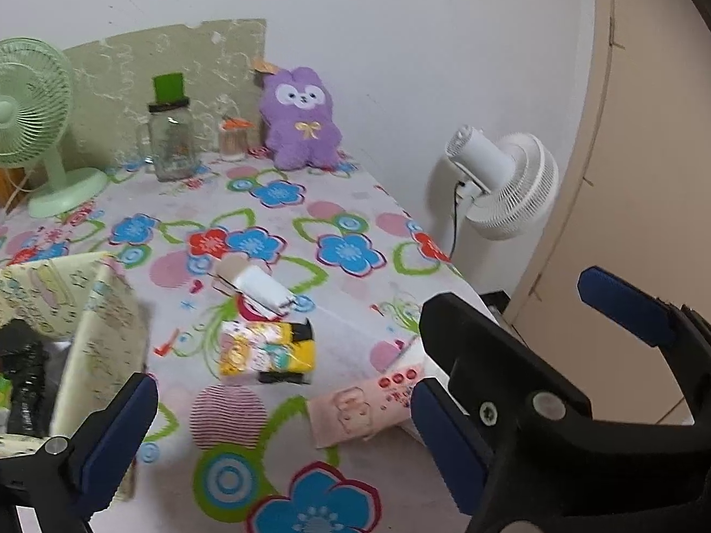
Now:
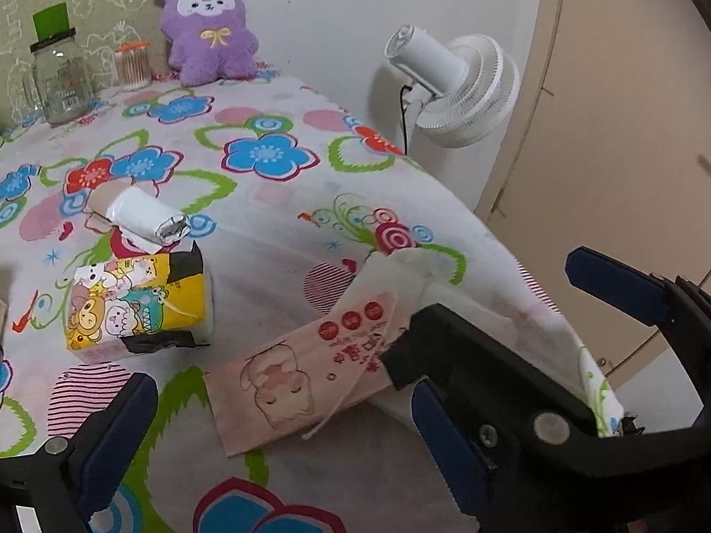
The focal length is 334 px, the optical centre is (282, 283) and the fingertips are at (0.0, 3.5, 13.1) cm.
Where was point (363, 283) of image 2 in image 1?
[406, 357]
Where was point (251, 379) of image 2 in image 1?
[336, 405]
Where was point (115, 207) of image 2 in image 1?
[242, 279]
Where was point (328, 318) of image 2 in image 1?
[385, 376]
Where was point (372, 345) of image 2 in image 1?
[408, 393]
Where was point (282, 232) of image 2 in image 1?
[358, 317]
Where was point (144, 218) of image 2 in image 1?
[268, 294]
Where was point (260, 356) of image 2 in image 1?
[343, 393]
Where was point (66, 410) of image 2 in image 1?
[206, 413]
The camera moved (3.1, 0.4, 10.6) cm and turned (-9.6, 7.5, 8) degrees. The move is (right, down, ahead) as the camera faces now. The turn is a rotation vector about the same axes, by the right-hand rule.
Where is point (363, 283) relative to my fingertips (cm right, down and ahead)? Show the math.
In image 1: (406, 357)
Lens distortion: small
Without the rotation = (406, 357) rotated by (9.6, -7.5, -8) degrees = (361, 284)
Shift in x = 361 − 363 = -2 px, too small to triangulate
Depth by eye ≈ 15.4 cm
Right of the camera = (x − centre x) × depth / focal length = (363 − 282) × 15.4 / 334 = 3.7 cm
Down from the camera = (y − centre y) × depth / focal length = (283 − 283) × 15.4 / 334 = 0.0 cm
From the fingertips = (right, down, depth) − fingertips = (3.7, 0.0, 15.4) − (0.0, 3.5, 13.1) = (3.7, -3.5, 2.3) cm
Is that point where the fingertips would close? no
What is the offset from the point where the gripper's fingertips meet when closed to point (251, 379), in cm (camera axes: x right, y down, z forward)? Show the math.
In image 1: (336, 405)
Lens distortion: too large to triangulate
Depth by eye ≈ 13.6 cm
Right of the camera = (x − centre x) × depth / focal length = (251 − 282) × 13.6 / 334 = -1.3 cm
Down from the camera = (y − centre y) × depth / focal length = (379 − 283) × 13.6 / 334 = 3.9 cm
From the fingertips = (right, down, depth) − fingertips = (-1.3, 3.9, 13.6) − (0.0, 3.5, 13.1) = (-1.3, 0.4, 0.5) cm
Is that point where the fingertips would close? yes
